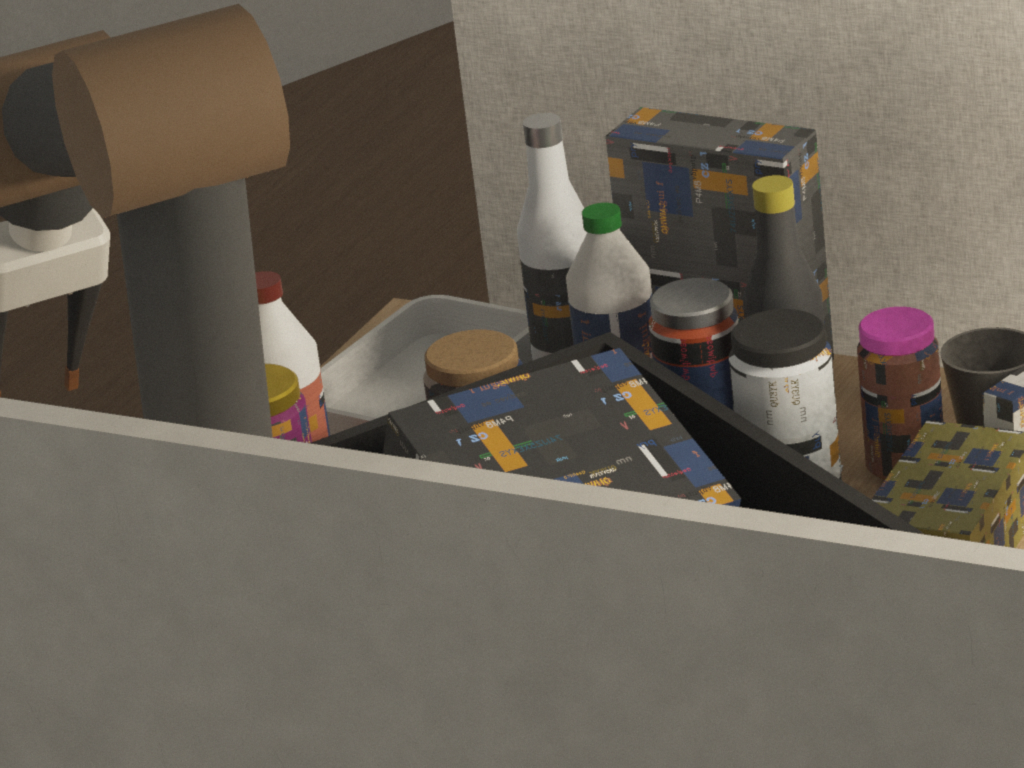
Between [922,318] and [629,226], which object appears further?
[629,226]

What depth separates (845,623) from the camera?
1907mm

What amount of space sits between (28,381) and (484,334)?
2.22 m

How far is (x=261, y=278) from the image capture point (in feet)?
9.00

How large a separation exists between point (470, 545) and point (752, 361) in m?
0.69

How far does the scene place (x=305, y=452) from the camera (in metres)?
2.04

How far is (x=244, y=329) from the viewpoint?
2.20 metres

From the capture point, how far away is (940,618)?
1.88 metres

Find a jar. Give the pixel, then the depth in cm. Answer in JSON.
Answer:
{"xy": [896, 382], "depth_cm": 271.9}

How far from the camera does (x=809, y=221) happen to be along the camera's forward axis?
9.440 ft

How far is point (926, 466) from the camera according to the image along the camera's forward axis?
2651 millimetres

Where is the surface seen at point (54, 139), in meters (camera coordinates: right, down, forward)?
(-0.289, -0.154, 2.307)

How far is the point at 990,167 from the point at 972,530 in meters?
0.55

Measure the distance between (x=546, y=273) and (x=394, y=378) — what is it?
18.1cm

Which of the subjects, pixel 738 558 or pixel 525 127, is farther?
pixel 525 127

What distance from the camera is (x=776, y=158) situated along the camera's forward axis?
9.261 ft

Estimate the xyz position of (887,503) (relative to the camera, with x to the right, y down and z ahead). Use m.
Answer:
(0.268, 0.085, 2.610)
